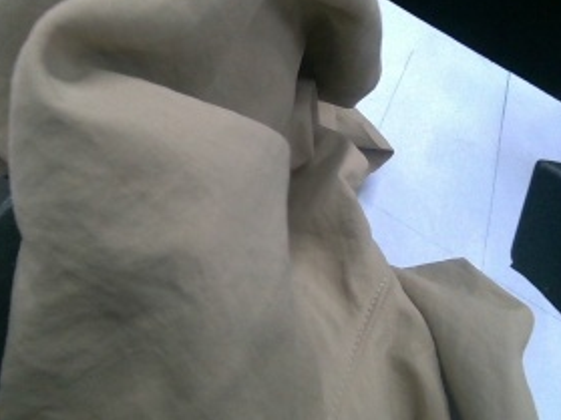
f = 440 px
| the surface at column 364, row 388 depth (cm) | 11.3 |
| the surface at column 149, row 312 or the surface at column 330, row 352 in front | surface at column 149, row 312 |
| farther item, the surface at column 364, row 274 vs the surface at column 401, row 53 | surface at column 401, row 53 |
| the surface at column 364, row 274 ↔ the surface at column 302, row 294 distance (cm) | 2.0 |
| the surface at column 208, row 376 camera depth (cm) | 6.3 |
| the surface at column 302, row 294 z-depth (cm) | 13.0 |
| Euclidean distance the surface at column 330, row 352 to the surface at column 364, row 388 (cm) | 1.3 |
